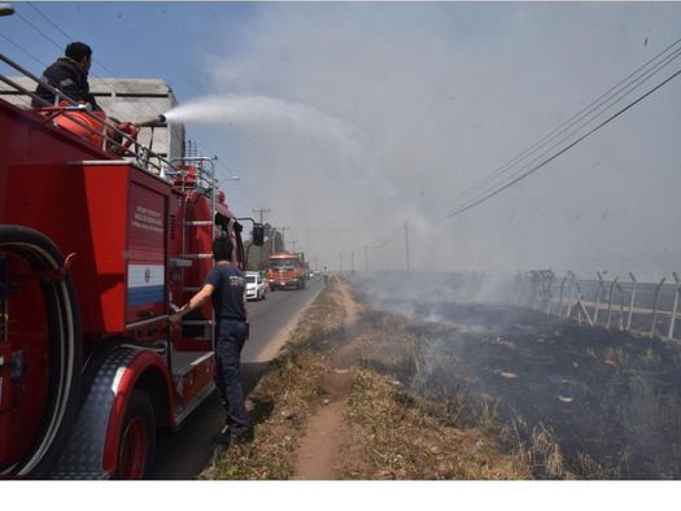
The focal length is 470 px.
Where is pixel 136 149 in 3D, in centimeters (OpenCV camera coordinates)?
(-203, -106, 471)

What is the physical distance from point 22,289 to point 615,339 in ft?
47.1

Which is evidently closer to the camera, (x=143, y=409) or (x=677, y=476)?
(x=143, y=409)

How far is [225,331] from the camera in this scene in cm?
494

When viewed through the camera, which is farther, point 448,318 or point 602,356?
point 448,318

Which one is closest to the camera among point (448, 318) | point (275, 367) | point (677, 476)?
point (677, 476)

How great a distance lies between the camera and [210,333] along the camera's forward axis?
613 cm

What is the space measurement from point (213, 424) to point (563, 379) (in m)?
7.16

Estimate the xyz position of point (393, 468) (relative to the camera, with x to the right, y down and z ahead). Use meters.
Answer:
(0.48, 1.93, 4.32)

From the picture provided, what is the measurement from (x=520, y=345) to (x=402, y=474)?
10099mm

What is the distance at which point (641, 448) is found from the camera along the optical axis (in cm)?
596

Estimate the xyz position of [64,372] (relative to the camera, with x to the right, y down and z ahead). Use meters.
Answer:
(-1.78, 0.75, 3.09)

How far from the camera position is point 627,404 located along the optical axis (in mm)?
7782

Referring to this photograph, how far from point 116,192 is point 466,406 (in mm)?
5484

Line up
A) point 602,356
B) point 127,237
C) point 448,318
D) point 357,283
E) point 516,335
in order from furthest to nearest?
point 357,283 → point 448,318 → point 516,335 → point 602,356 → point 127,237

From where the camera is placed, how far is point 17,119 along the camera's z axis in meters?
2.82

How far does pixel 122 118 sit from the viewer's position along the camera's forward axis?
38.7 ft

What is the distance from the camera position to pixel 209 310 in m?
6.20

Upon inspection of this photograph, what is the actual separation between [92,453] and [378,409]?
3.51 meters

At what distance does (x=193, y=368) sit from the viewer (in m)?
5.10

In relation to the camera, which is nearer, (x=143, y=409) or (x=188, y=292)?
(x=143, y=409)

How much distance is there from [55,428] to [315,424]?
3.19 metres

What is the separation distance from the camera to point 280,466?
4.28 m
